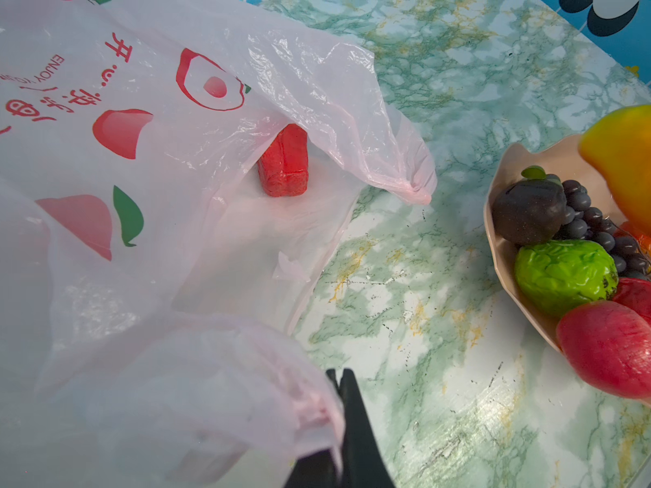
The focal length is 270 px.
Of pixel (575, 66) and pixel (331, 267), the camera is closer to pixel (331, 267).
From the lens, pixel (403, 65) is about 41 centimetres away.
From pixel (331, 267) to pixel (575, 66) it is 58 centimetres.
The estimated depth of pixel (516, 223) from the camera is 24 centimetres.
The camera's distance to pixel (518, 199) comes out to 24 centimetres.
